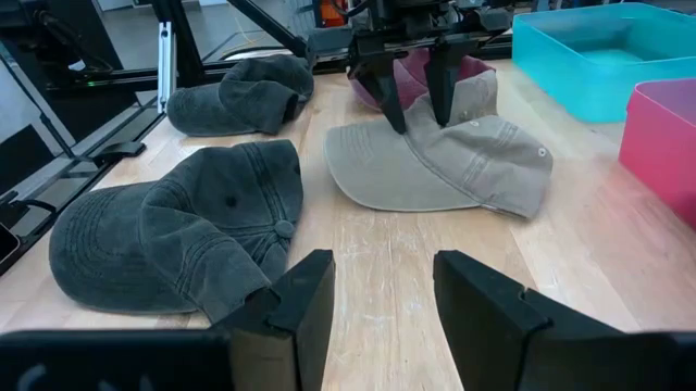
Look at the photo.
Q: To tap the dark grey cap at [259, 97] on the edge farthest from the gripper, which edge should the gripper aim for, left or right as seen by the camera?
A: left
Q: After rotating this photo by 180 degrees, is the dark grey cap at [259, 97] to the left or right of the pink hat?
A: right
